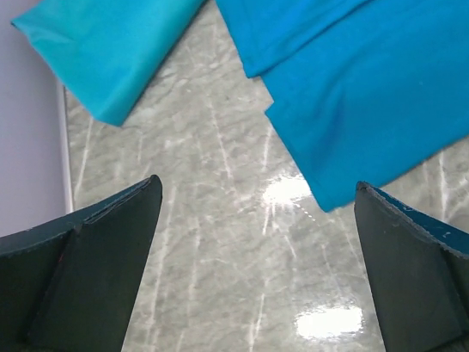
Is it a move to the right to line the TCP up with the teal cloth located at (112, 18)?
No.
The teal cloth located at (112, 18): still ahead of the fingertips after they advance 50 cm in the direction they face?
No.
